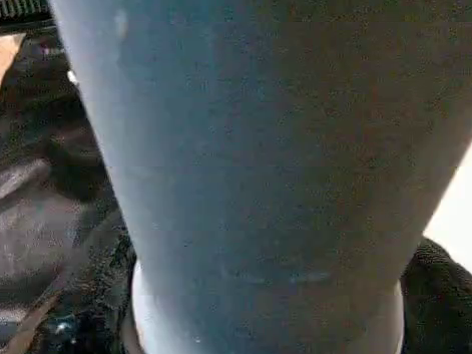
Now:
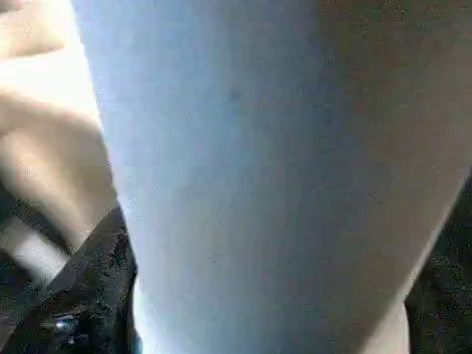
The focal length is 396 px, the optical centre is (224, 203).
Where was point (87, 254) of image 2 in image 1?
on the gripper
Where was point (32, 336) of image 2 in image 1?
on the gripper
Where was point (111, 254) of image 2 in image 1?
on the gripper
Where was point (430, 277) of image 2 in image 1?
on the gripper
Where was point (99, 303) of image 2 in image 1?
on the gripper
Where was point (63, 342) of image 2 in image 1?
on the gripper
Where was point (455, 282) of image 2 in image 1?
on the gripper
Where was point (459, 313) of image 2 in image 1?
on the gripper
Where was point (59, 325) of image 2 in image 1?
on the gripper
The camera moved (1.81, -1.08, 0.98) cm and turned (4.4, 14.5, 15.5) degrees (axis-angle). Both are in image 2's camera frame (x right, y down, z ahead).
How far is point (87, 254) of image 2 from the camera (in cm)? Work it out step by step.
In image 1: it moves with the camera, so can't triangulate
Depth ≈ 8.7 cm
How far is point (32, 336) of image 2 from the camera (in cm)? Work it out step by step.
In image 1: it moves with the camera, so can't triangulate
Depth ≈ 6.6 cm
